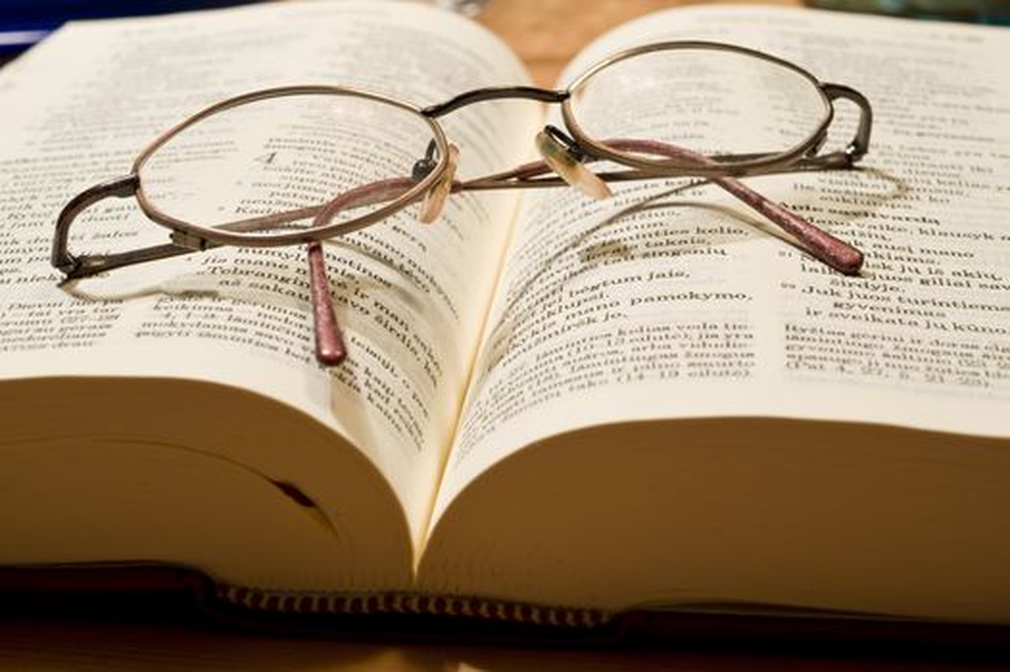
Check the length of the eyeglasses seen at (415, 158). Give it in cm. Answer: 14 centimeters
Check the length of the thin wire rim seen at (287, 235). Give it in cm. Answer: 5 centimeters
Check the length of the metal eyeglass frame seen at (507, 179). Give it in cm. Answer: 13 centimeters
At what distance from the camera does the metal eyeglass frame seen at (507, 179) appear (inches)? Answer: 11 inches
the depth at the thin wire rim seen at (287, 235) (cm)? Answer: 24 centimeters
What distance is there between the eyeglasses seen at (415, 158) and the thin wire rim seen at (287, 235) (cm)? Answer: 4 centimeters
